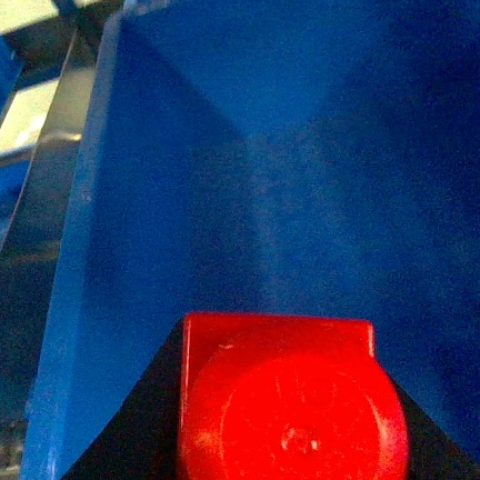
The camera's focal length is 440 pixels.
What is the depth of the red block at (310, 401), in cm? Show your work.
Actual span ≈ 3.3 cm
Edge pixels: (179, 401), (399, 401)
Apparent span = 399 - 179 = 220 px
Depth = focal length × actual span / apparent span = 440 × 3.3 / 220 = 6.6 cm
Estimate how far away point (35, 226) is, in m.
0.491
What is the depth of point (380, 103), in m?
0.461
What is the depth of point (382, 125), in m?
0.447
